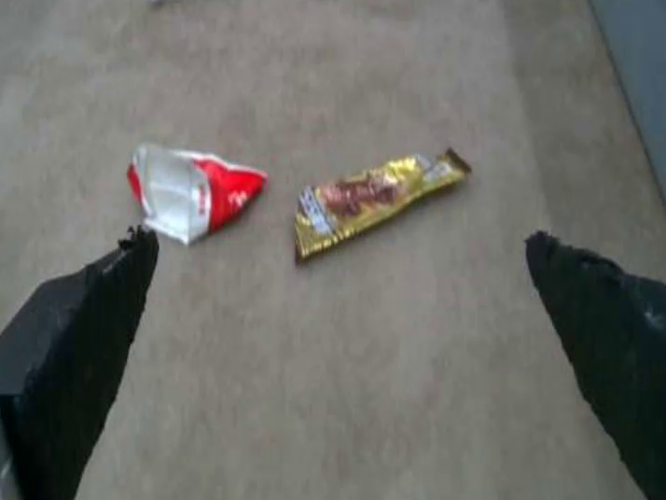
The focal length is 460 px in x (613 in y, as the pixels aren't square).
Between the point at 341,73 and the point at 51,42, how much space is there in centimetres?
52.2

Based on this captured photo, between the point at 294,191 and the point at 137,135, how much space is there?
0.809 feet

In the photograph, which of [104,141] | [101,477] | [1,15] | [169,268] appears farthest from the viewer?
[1,15]

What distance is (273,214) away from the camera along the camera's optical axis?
20.43 inches

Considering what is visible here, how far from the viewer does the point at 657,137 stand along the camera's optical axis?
48.9 cm

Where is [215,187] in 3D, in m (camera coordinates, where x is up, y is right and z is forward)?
(0.052, -0.131, 0.498)

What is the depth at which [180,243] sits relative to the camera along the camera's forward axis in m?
0.508

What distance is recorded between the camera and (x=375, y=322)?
441mm

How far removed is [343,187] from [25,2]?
2.491 feet

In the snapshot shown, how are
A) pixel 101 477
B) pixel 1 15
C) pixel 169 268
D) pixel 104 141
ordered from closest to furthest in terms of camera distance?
pixel 101 477
pixel 169 268
pixel 104 141
pixel 1 15

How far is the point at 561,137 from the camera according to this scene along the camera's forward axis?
0.542 meters

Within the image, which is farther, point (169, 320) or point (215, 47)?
point (215, 47)

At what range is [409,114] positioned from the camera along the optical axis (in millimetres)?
584

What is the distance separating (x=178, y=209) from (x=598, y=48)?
56.0 centimetres

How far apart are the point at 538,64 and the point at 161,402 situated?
1.816ft

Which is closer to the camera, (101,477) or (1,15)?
(101,477)

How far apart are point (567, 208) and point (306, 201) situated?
0.276 meters

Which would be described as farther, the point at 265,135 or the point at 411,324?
the point at 265,135

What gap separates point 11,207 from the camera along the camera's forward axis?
1.848ft

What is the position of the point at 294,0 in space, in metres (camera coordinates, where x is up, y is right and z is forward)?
(0.311, -0.066, 0.750)

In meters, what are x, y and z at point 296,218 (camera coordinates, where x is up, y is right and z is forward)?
(0.025, -0.041, 0.494)

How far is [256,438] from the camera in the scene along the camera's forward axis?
0.392 metres

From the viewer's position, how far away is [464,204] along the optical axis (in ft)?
1.653
